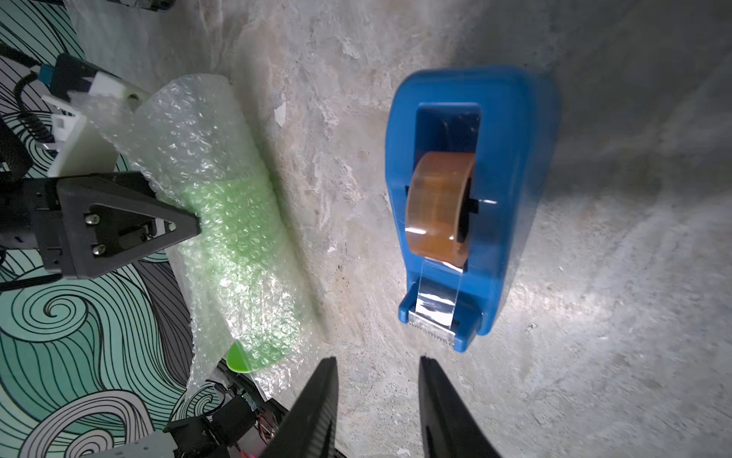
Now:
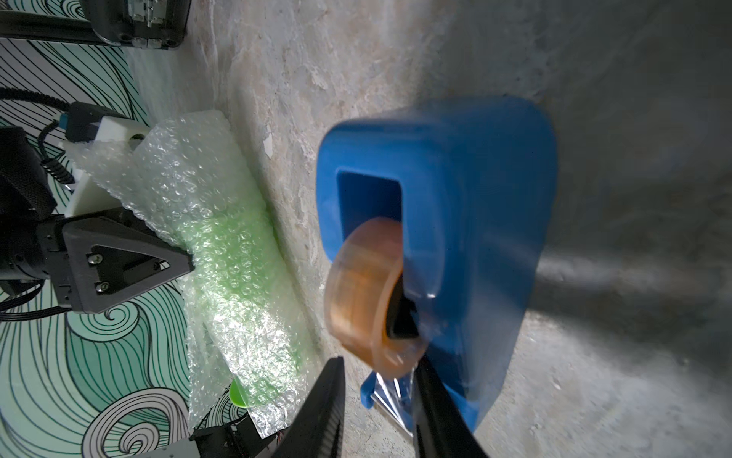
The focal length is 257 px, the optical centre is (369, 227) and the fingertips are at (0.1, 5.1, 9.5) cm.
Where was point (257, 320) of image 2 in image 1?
[263, 283]
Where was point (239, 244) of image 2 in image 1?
[248, 207]
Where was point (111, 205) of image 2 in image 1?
[99, 168]
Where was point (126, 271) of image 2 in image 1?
[121, 237]
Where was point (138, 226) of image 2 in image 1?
[138, 188]
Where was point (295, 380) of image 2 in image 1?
[299, 341]
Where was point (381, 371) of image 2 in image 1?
[456, 259]
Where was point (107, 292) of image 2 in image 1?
[104, 255]
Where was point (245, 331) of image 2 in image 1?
[251, 294]
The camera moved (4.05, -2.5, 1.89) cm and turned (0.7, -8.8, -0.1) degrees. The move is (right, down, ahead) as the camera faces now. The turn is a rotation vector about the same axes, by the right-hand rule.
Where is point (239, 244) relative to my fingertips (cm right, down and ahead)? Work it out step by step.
In image 1: (248, 207)
Lens distortion: small
With the camera's turn undone = (248, 207) rotated by (-0.7, 8.8, 0.1) degrees = (293, 211)
Disparity in x = 293 - 239 = 54 px
Pixels from centre = 293 - 369 = -76 px
Depth = (focal length · move right - pixels from centre · move ahead) / disparity = (257 · 4.05 - (-76) · 1.89) / 54 = (1040.85 - (-143.64)) / 54 = 1184.49 / 54 = 21.9 cm
Right of the camera = (x - centre x) · depth / focal length = (239 - 369) · 21.9 / 257 = -11.1 cm
Down from the camera = (y - centre y) · depth / focal length = (244 - 227) · 21.9 / 257 = 1.4 cm
Offset = (right, down, depth) - fingertips = (-11.1, 1.4, 21.9) - (0.1, 5.1, 9.5) = (-11.2, -3.7, 12.4) cm
If I closed now, would that point be between the fingertips? no
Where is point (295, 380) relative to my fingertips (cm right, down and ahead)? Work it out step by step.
In image 1: (299, 341)
Lens distortion: small
With the camera's turn undone = (299, 341) rotated by (-0.7, 8.8, 0.1) degrees = (340, 341)
Disparity in x = 340 - 295 = 45 px
Pixels from centre = 340 - 369 = -29 px
Depth = (focal length · move right - pixels from centre · move ahead) / disparity = (257 · 4.05 - (-29) · 1.89) / 45 = (1040.85 - (-54.81)) / 45 = 1095.66 / 45 = 24.3 cm
Right of the camera ≈ -7.1 cm
Down from the camera ≈ 13.6 cm
Offset = (right, down, depth) - fingertips = (-7.1, 13.6, 24.3) - (0.1, 5.1, 9.5) = (-7.2, 8.5, 14.8) cm
If I closed now, would that point be between the fingertips? no
